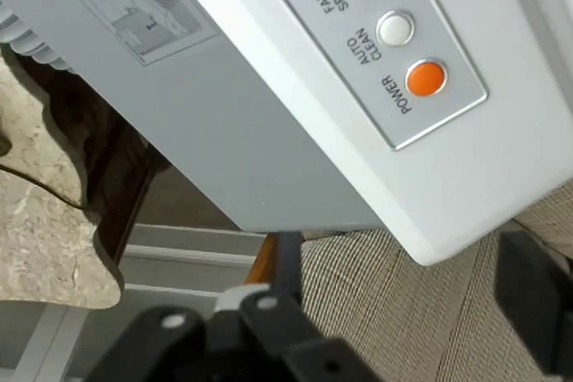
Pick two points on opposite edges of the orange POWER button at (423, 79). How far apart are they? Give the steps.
Actual size ≈ 1.6 cm
Endpoints: (407, 88), (444, 69)
Size in the image = √((444 - 407)² + (88 - 69)²) = 42 px
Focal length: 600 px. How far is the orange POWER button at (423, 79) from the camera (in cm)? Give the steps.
Distance from the camera = focal length × actual size / size in the image = 600 × 1.6 / 42 = 22.9 cm
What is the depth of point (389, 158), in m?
0.272
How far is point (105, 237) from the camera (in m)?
0.792
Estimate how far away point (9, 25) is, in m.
0.465
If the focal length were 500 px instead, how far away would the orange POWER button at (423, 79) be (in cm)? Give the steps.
Distance from the camera = focal length × actual size / size in the image = 500 × 1.6 / 42 = 19.0 cm
